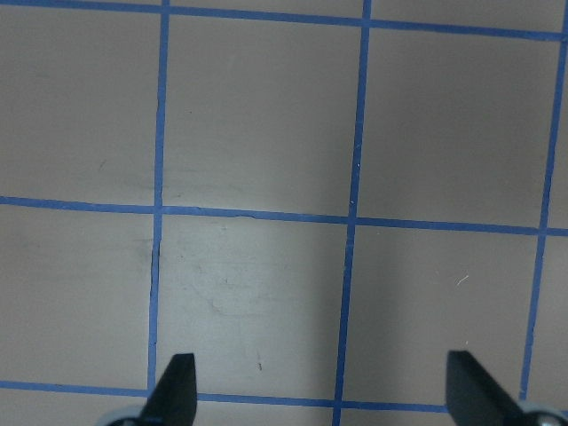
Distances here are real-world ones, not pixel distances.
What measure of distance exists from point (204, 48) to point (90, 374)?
434 millimetres

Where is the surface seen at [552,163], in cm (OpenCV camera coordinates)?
(32.9, -6.0, 50.9)

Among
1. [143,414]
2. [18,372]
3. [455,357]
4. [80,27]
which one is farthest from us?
[18,372]

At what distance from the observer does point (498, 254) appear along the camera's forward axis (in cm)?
51.7

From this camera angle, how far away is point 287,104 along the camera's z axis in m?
0.500

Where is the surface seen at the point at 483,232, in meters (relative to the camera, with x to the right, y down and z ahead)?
(0.245, 0.025, 0.515)

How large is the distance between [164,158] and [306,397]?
353 millimetres

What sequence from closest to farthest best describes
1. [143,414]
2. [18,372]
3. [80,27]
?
1. [143,414]
2. [80,27]
3. [18,372]

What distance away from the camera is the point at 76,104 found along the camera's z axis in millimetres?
496

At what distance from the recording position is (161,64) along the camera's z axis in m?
0.494

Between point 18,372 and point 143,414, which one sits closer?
point 143,414

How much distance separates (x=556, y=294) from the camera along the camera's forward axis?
52.2cm

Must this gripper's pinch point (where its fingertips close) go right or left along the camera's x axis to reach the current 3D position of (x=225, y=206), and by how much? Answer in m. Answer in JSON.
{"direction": "left", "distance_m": 0.089}

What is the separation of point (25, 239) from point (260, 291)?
0.983 ft

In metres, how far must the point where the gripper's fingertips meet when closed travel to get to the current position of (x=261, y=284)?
0.361

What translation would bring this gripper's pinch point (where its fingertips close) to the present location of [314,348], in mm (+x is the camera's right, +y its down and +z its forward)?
(22, 116, 364)

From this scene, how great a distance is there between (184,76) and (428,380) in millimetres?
490

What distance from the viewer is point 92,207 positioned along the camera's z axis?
50.7 centimetres

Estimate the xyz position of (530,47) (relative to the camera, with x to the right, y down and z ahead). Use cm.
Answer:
(29.5, -20.0, 49.7)

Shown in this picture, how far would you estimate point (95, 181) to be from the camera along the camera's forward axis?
0.504 m

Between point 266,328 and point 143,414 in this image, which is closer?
point 143,414

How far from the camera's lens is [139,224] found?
0.509m

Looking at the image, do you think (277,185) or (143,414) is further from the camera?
(277,185)

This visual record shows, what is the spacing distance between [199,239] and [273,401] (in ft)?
0.758

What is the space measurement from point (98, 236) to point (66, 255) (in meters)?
0.048

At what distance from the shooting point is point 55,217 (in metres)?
0.507

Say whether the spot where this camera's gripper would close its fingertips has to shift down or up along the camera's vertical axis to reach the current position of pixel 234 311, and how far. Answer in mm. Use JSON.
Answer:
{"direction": "down", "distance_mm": 68}
